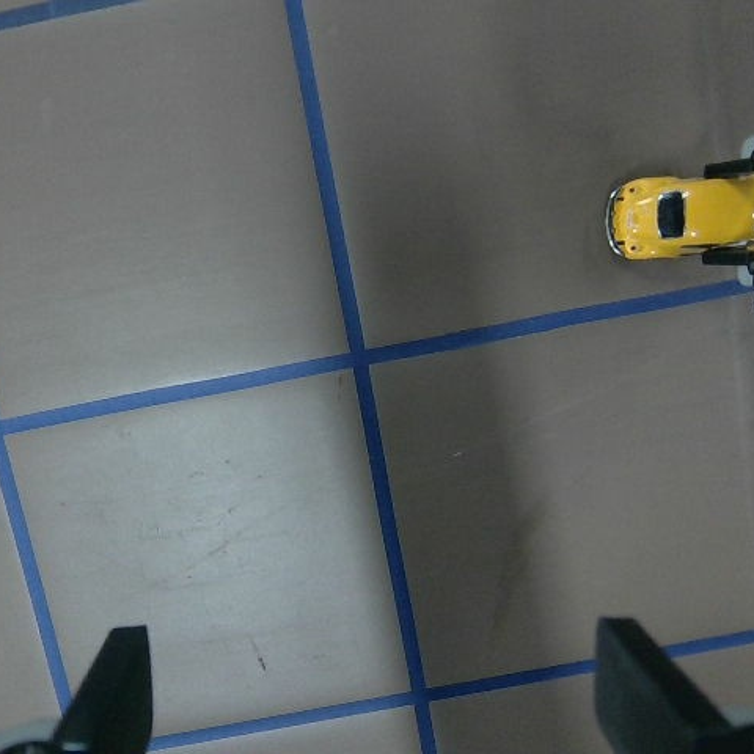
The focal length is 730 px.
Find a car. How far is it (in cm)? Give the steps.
Location: (660, 219)
Endpoints: (695, 178), (699, 251)
Size in pixels = sqrt((699 - 695)^2 + (251 - 178)^2) = 73 px
True size ≈ 4.2 cm
Depth = focal length * true size / size in pixels = 730 * 4.2 / 73 = 42.0 cm
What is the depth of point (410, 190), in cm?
44.8
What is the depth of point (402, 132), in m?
0.44
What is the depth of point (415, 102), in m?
0.44
